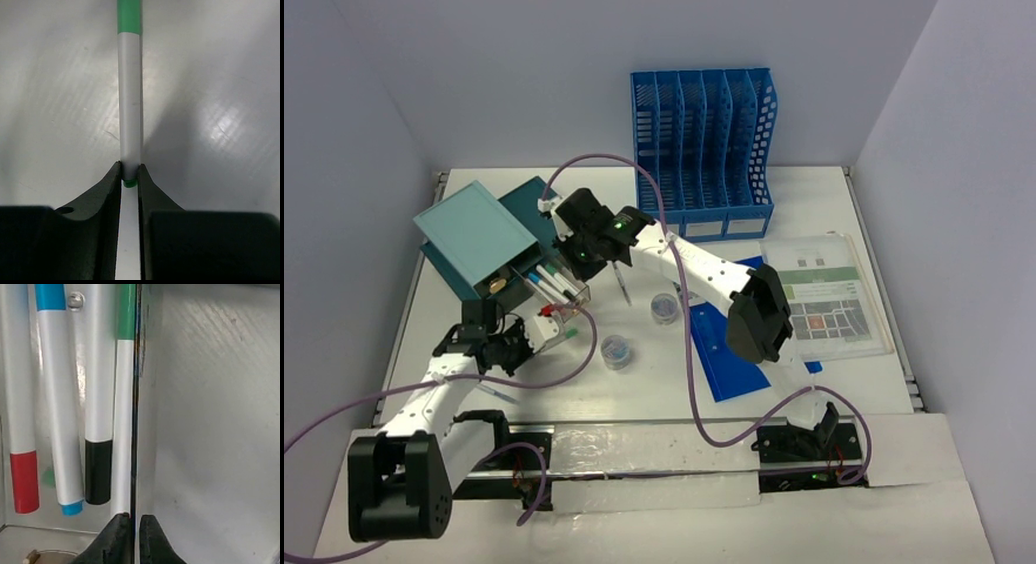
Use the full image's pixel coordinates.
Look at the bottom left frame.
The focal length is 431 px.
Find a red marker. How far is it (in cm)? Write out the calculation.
Pixel: (15, 373)
Opposite edges: (4, 374), (32, 372)
Size in the image = sqrt((32 - 4)^2 + (374 - 372)^2) = 28 px
Real size ≈ 1.2 cm
Depth = focal length * real size / size in the image = 431 * 1.2 / 28 = 18.5 cm
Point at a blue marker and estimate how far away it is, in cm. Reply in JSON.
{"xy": [54, 373], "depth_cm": 18.6}
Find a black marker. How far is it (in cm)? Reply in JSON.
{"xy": [97, 362], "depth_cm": 18.1}
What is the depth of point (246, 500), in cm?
28.1
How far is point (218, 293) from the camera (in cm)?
25.7
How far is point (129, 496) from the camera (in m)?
0.193
